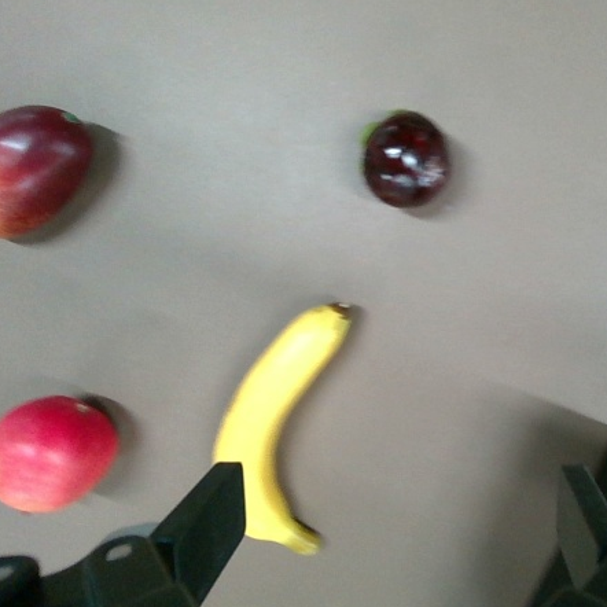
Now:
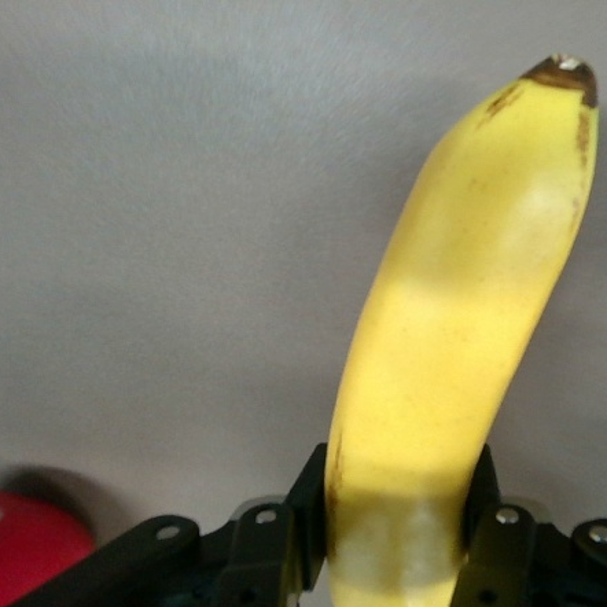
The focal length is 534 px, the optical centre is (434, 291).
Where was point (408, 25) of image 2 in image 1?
[318, 240]
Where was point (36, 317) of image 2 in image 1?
[126, 323]
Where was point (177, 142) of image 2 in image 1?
[215, 262]
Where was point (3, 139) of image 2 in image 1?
[141, 245]
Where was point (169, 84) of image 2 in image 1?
[219, 240]
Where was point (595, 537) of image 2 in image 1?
on the gripper
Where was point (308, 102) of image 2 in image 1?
[273, 259]
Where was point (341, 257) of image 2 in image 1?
[272, 324]
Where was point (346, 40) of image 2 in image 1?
[293, 240]
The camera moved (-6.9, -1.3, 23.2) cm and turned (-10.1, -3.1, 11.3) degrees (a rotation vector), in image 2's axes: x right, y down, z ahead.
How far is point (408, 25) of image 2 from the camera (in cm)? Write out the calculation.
In image 1: (318, 240)
Lens distortion: small
Without the rotation = (318, 240) rotated by (10.1, 3.1, -11.3) degrees = (328, 166)
Shift in y = 166 - 25 = 141 px
Pixels from centre = 166 - 291 = -125 px
Depth = (focal length * move down - pixels from centre * move ahead) / shift = (534 * (-1.3) - (-125) * 23.2) / 141 = (-694.2 - (-2900)) / 141 = 2205.8 / 141 = 15.6 cm
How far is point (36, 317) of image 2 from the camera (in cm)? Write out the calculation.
In image 1: (126, 323)
Lens distortion: small
Without the rotation = (126, 323) rotated by (10.1, 3.1, -11.3) degrees = (167, 285)
Shift in x = 167 - 36 = 131 px
Pixels from centre = 167 - 434 = -267 px
Depth = (focal length * move right - pixels from centre * move ahead) / shift = (534 * (-6.9) - (-267) * 23.2) / 131 = (-3684.6 - (-6194.4)) / 131 = 2509.8 / 131 = 19.2 cm
